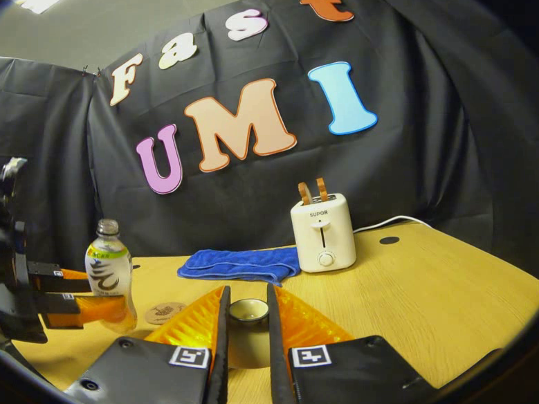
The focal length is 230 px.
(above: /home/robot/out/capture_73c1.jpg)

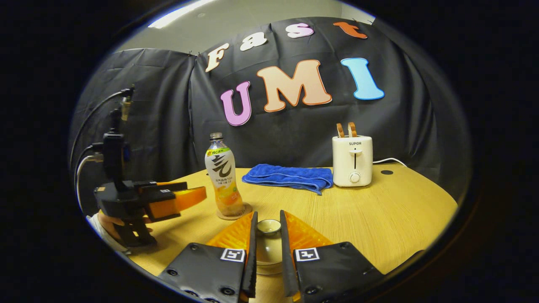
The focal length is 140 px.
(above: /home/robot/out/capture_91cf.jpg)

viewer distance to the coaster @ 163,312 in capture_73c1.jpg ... 338 mm
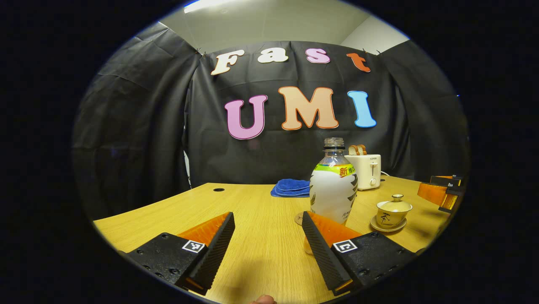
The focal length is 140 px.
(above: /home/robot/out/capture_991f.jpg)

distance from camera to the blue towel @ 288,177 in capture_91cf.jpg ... 441 mm
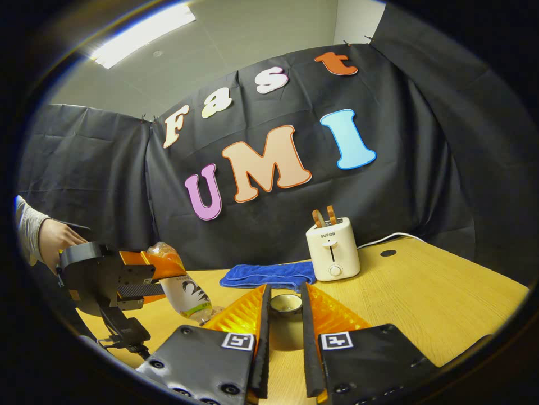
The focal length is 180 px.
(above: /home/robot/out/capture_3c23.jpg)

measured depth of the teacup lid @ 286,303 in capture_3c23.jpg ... 115 mm
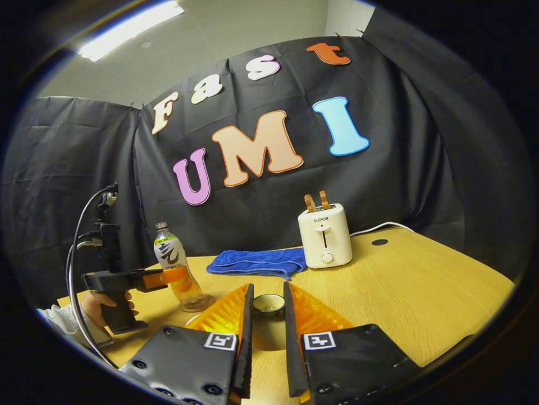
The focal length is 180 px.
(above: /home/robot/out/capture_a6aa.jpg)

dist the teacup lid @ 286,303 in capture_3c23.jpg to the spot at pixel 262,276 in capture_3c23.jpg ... 431 mm
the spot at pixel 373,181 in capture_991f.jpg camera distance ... 404 mm
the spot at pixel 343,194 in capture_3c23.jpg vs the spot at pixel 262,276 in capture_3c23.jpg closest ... The spot at pixel 262,276 in capture_3c23.jpg
